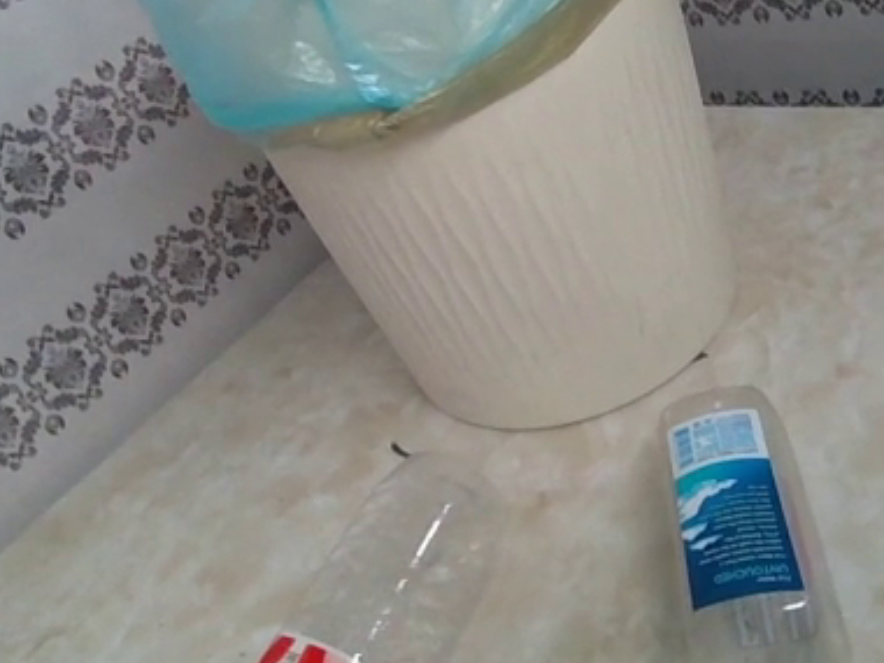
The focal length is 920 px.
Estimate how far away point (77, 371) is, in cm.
66.9
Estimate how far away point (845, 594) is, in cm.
36.8
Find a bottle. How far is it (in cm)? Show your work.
Location: (764, 624)
Opposite edges: (683, 598), (824, 559)
Size in pixels = √((824 - 683)² + (598 - 559)²) = 146 px
True size ≈ 5.5 cm
Distance = focal length · true size / size in pixels = 920 · 5.5 / 146 = 34.7 cm
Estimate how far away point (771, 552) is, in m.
0.33
